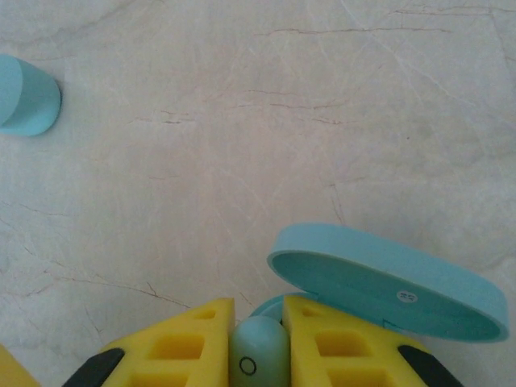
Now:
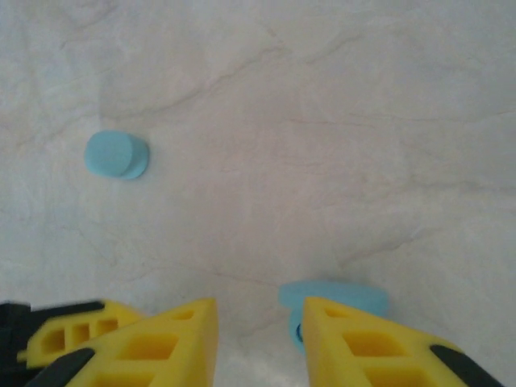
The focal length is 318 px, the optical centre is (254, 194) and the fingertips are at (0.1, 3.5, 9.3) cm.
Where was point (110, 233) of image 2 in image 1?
[2, 221]
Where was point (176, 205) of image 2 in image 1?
[97, 178]
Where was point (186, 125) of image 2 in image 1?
[118, 49]
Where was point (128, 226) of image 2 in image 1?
[28, 211]
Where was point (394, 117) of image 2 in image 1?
out of view
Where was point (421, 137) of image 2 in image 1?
out of view
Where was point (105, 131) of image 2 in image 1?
out of view
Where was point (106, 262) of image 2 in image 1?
out of view
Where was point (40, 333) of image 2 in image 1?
out of view
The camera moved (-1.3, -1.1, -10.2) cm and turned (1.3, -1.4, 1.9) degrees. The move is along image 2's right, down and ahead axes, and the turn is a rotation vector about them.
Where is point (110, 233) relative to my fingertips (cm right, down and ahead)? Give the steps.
Same point in image 1: (2, 221)
Lens distortion: small
Corrected for the turn = (2, 221) rotated by (-1.3, 1.4, -1.9) degrees = (15, 236)
Shift in x = 15 - 110 = -95 px
Pixels from centre = 15 - 254 = -239 px
Depth = (focal length * move right - pixels from centre * move ahead) / shift = (318 * (-1.3) - (-239) * (-10.2)) / (-95) = (-413.4 - 2437.8) / (-95) = -2851.2 / (-95) = 30.0 cm
Right of the camera = (x - centre x) * depth / focal length = (110 - 254) * 30.0 / 318 = -13.6 cm
Down from the camera = (y - centre y) * depth / focal length = (233 - 194) * 30.0 / 318 = 3.7 cm
Offset = (right, down, depth) - fingertips = (-13.6, 3.7, 30.0) - (0.1, 3.5, 9.3) = (-13.7, 0.2, 20.7) cm
Between the fingers? no
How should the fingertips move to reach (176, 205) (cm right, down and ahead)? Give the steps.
Same point in image 1: (97, 178)
Lens distortion: small
Corrected for the turn = (97, 178) rotated by (-1.3, 1.4, -1.9) degrees = (106, 190)
Shift in x = 106 - 176 = -70 px
Pixels from centre = 106 - 254 = -148 px
Depth = (focal length * move right - pixels from centre * move ahead) / shift = (318 * (-1.3) - (-148) * (-10.2)) / (-70) = (-413.4 - 1509.6) / (-70) = -1923 / (-70) = 27.5 cm
Right of the camera = (x - centre x) * depth / focal length = (176 - 254) * 27.5 / 318 = -6.7 cm
Down from the camera = (y - centre y) * depth / focal length = (205 - 194) * 27.5 / 318 = 1.0 cm
Offset = (right, down, depth) - fingertips = (-6.7, 1.0, 27.5) - (0.1, 3.5, 9.3) = (-6.8, -2.5, 18.2) cm
Between the fingers? no
